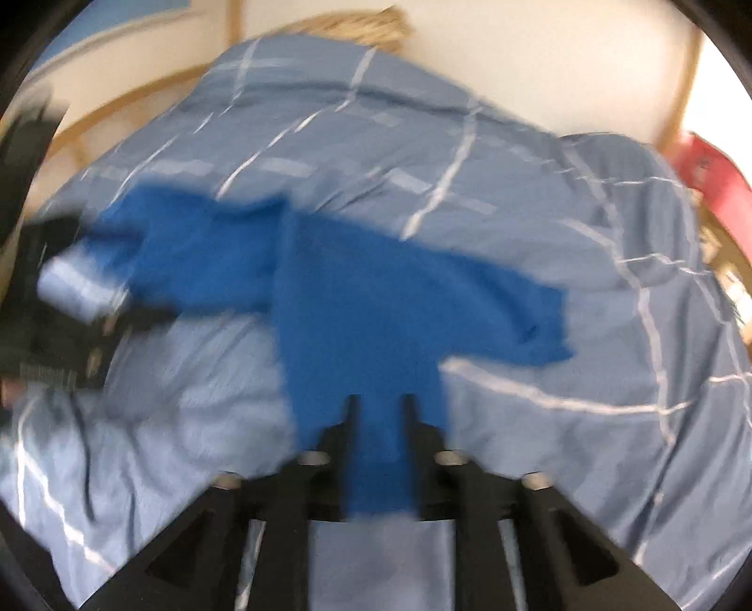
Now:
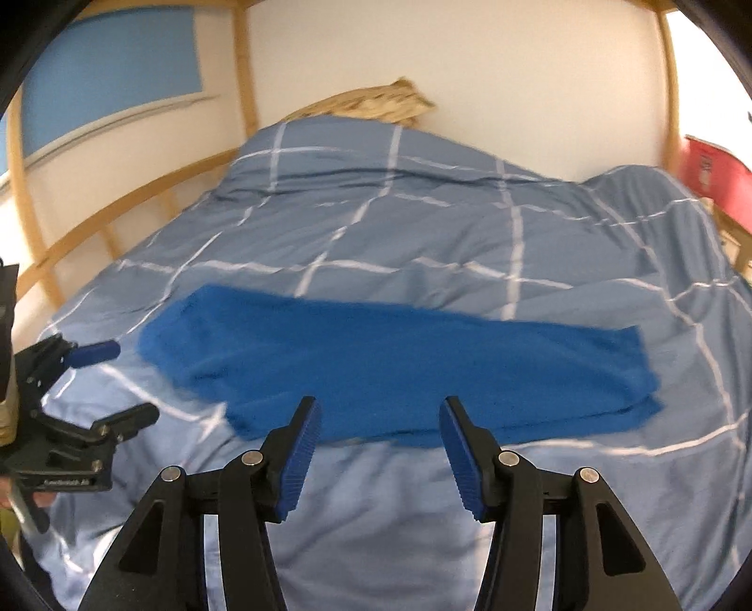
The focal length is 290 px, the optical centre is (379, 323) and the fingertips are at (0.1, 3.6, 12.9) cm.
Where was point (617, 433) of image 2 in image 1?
[504, 364]
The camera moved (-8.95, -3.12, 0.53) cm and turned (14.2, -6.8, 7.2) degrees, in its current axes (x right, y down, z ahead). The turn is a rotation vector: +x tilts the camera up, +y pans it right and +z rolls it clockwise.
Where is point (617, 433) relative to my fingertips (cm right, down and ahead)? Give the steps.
Same point in image 1: (504, 364)
Lens distortion: too large to triangulate
Depth by eye ≈ 19.5 cm
Right of the camera ≈ 23.1 cm
Down from the camera ≈ 10.6 cm
Offset = (right, down, depth) - fingertips = (23.1, 10.6, 19.5) - (0.1, 3.6, 12.9) = (23.0, 7.0, 6.6) cm
Would closing now pinch that exact spot? no
